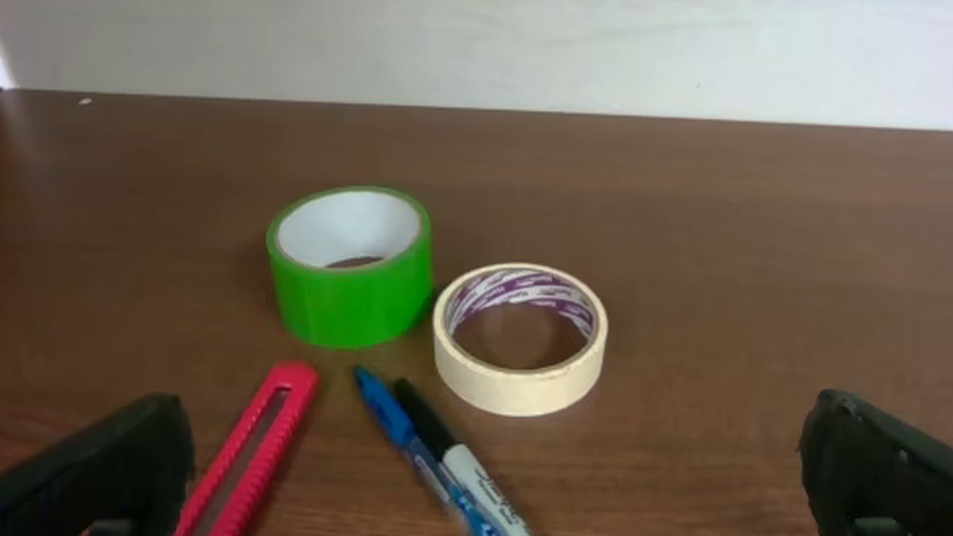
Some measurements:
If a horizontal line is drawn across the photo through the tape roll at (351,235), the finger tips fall below it.
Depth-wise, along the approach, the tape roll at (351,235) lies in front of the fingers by 269 millimetres.
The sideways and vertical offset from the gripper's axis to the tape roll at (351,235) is 93 millimetres to the left and 121 millimetres down.
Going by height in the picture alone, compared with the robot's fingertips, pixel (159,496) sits lower.
